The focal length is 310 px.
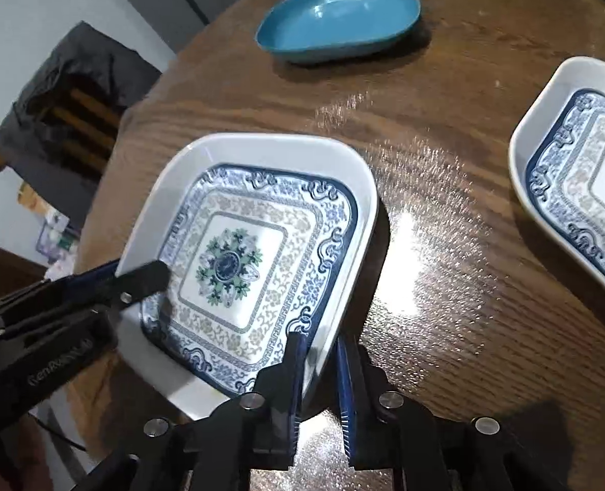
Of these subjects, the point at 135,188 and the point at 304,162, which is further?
the point at 135,188

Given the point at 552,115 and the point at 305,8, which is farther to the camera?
the point at 305,8

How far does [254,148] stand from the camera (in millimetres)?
174

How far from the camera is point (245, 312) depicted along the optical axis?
0.496ft

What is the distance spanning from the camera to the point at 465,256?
121 mm

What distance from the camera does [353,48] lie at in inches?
6.56

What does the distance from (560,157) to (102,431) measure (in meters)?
0.33

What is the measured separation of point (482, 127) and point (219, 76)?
225 mm

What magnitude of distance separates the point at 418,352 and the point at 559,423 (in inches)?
2.87

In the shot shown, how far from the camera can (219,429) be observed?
2.57 inches

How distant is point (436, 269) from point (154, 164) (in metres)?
0.23

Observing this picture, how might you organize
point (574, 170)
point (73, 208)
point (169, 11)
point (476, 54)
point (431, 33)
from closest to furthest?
point (574, 170), point (476, 54), point (431, 33), point (73, 208), point (169, 11)

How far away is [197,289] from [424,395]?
127 mm

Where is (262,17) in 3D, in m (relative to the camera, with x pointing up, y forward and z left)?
(0.253, 0.278, 0.048)

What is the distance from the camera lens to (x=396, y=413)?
6.9cm

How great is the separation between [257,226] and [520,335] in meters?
0.14

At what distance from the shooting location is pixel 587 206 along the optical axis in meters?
0.10

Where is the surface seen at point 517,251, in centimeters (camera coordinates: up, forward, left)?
(-0.2, 11.2, -9.2)

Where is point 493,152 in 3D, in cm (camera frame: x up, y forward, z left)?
(4.7, 13.1, -9.4)

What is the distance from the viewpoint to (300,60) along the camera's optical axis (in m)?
0.20

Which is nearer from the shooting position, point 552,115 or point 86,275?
point 552,115

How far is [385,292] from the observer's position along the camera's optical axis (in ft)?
0.42

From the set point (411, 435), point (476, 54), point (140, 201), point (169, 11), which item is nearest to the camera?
point (411, 435)
